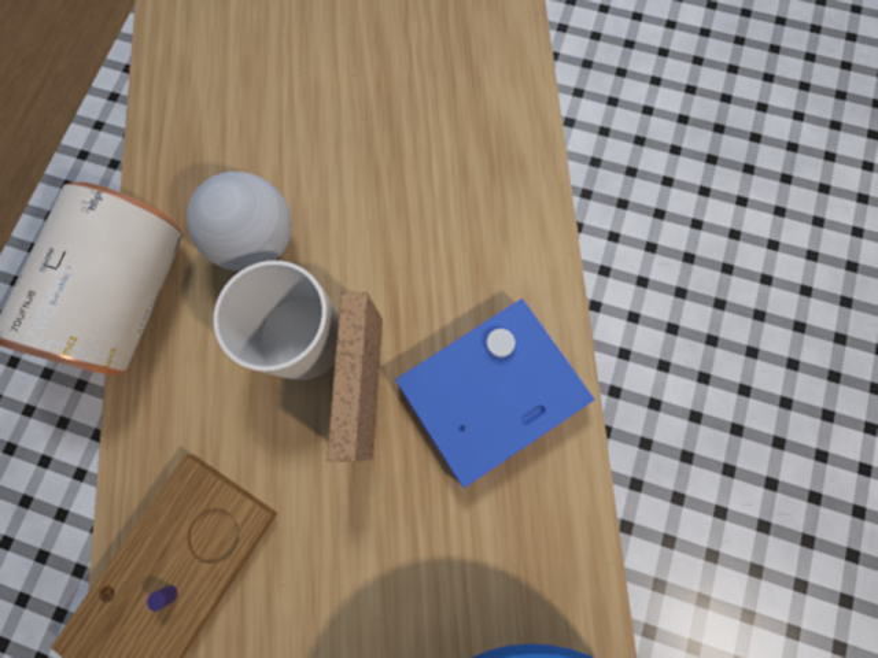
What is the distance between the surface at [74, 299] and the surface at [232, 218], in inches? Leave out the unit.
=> 4
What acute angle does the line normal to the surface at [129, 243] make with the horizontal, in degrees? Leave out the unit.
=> 38
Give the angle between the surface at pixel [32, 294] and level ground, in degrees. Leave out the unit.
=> 6
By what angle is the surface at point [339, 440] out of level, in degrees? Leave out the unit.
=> 0
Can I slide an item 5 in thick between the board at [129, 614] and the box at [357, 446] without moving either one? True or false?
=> False.
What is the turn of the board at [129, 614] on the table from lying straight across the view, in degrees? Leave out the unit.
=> 58
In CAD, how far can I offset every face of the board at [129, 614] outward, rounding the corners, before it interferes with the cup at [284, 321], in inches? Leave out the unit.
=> 3
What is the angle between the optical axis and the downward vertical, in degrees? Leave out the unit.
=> 13
